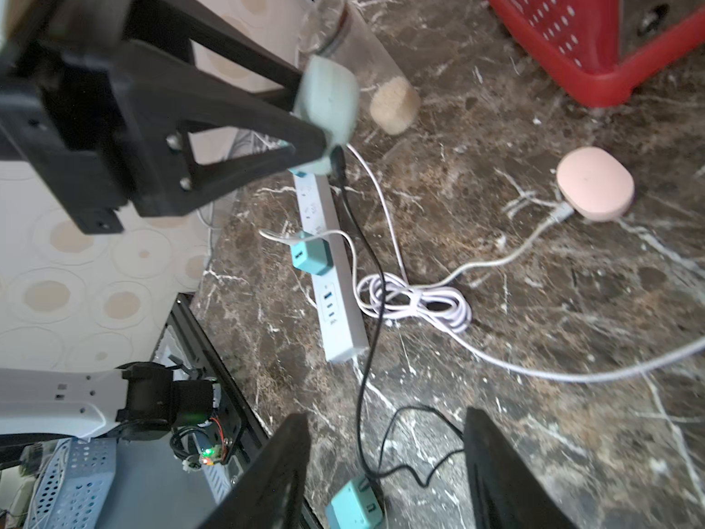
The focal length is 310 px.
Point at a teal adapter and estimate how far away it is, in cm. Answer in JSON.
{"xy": [311, 253], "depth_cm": 36.2}
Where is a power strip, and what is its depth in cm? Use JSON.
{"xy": [345, 339], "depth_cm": 34.5}
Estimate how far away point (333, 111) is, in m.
0.151
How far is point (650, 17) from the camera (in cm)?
21.2
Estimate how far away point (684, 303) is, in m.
0.213
